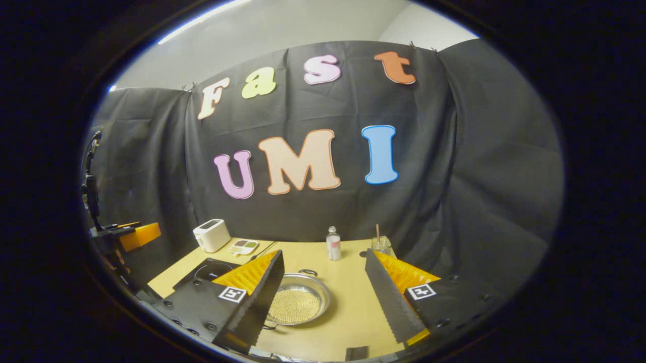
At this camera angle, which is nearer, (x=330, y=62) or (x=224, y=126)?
(x=330, y=62)

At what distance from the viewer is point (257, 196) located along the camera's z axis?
831 millimetres

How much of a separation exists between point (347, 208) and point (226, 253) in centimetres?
76.6

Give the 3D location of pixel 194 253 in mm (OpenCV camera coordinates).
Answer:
(-821, 488, 706)

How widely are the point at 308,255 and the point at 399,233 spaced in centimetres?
50.0

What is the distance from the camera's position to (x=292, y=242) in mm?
886

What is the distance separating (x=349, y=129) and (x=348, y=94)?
203 millimetres

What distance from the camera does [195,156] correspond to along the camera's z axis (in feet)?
2.75

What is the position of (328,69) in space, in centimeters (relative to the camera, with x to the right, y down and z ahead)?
(2.3, -68.0, 63.9)

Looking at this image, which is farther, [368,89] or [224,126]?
[224,126]

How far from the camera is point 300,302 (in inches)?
16.57

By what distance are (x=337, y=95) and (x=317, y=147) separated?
0.32 metres

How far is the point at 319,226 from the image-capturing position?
0.84 metres

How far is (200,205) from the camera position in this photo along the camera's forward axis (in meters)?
0.91

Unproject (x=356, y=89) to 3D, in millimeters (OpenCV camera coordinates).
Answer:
(155, -521, 649)

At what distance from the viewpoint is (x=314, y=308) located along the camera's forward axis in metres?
0.39

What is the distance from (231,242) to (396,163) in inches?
43.98

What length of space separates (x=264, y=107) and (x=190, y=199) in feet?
3.04

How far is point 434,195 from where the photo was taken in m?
0.70

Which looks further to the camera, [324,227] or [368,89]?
[324,227]

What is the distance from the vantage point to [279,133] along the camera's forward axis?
735mm
